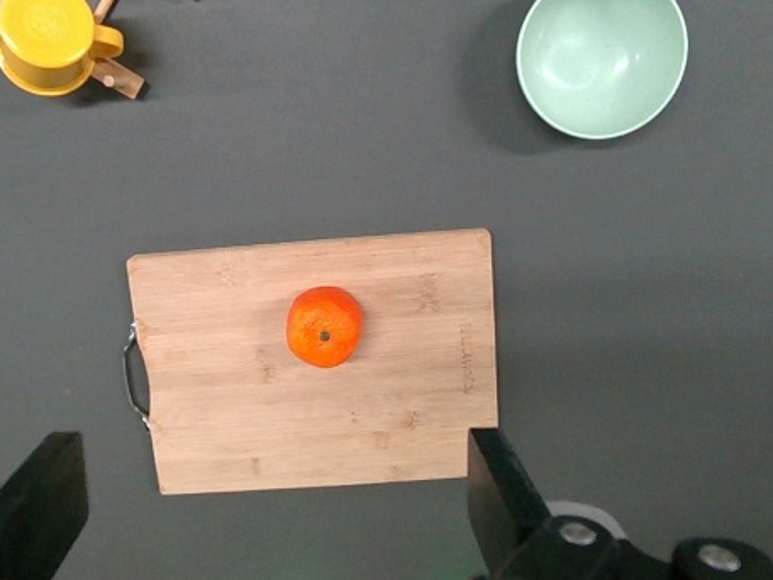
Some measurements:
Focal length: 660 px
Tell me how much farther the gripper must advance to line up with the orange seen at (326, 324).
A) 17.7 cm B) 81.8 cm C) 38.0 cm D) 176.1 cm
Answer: C
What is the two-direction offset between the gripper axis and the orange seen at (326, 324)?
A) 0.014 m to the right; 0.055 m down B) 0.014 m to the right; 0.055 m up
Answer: A
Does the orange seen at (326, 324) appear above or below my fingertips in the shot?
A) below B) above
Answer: B
